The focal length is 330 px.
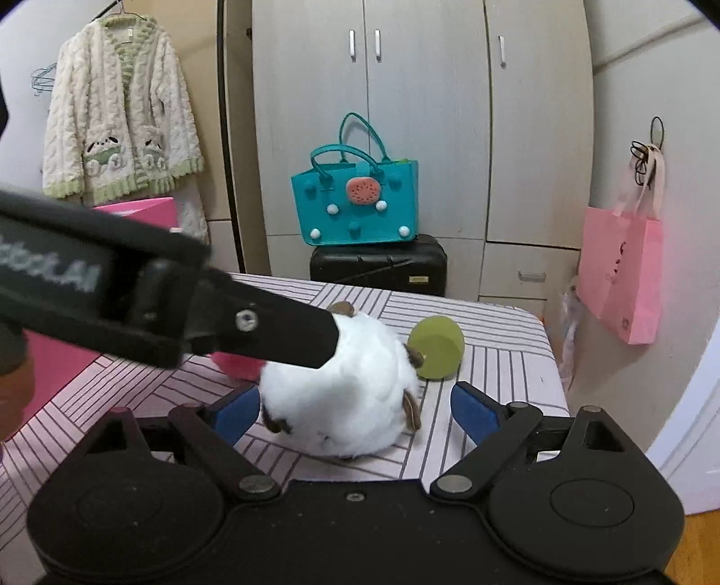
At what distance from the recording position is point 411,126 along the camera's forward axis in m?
0.829

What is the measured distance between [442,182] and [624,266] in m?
0.554

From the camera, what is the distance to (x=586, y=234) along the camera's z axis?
0.712 metres

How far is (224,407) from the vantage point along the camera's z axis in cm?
9.8

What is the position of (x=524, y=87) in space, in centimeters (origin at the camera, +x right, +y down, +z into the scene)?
(48.3, -64.0, 70.5)

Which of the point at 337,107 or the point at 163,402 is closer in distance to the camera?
the point at 163,402

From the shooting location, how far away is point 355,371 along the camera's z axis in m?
0.143

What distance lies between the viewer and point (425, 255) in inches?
31.90

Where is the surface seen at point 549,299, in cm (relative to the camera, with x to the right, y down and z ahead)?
(66.1, -4.6, 100.3)

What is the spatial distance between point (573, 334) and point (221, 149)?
4.359 feet

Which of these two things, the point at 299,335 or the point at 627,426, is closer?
the point at 299,335

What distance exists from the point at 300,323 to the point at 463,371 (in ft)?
0.542

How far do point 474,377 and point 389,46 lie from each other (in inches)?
36.75

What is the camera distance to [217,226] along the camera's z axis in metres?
1.200

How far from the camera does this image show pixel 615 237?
594 millimetres

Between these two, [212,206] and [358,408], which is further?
[212,206]

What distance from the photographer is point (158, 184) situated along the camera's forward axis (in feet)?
2.940

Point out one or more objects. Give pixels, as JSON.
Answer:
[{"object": "pink box", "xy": [54, 360]}]
